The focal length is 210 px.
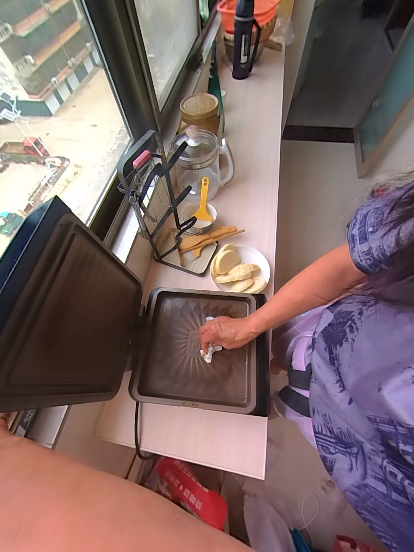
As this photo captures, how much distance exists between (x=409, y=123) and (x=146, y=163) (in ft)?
6.219

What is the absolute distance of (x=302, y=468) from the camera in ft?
3.240

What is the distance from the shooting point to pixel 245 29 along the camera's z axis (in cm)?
112.6

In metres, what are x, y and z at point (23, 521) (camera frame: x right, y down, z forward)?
(-0.125, 0.168, 0.140)

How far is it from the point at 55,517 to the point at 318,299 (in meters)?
0.400

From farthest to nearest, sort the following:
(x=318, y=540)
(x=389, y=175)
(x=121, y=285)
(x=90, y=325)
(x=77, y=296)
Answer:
(x=389, y=175)
(x=318, y=540)
(x=121, y=285)
(x=90, y=325)
(x=77, y=296)

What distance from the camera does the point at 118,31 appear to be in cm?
52.3

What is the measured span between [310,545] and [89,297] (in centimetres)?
143.1

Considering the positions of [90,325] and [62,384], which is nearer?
[62,384]

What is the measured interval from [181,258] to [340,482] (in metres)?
0.602

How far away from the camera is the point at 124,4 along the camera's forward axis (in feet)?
1.654

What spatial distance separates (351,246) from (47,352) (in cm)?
45.3

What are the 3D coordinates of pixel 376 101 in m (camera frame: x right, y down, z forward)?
(1.384, -1.424, 1.760)

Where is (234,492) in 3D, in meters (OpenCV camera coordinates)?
(0.095, 0.747, 0.705)

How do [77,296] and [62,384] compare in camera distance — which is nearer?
[62,384]

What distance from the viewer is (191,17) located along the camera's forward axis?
1046 millimetres

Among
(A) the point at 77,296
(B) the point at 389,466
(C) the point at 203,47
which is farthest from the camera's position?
(C) the point at 203,47

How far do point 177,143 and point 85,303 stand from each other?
0.638 meters

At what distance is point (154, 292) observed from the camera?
56.5cm

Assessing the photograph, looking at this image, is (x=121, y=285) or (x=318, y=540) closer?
(x=121, y=285)

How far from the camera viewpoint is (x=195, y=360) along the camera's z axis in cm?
49.9

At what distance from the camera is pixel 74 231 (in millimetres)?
331

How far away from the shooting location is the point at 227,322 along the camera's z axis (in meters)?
0.460
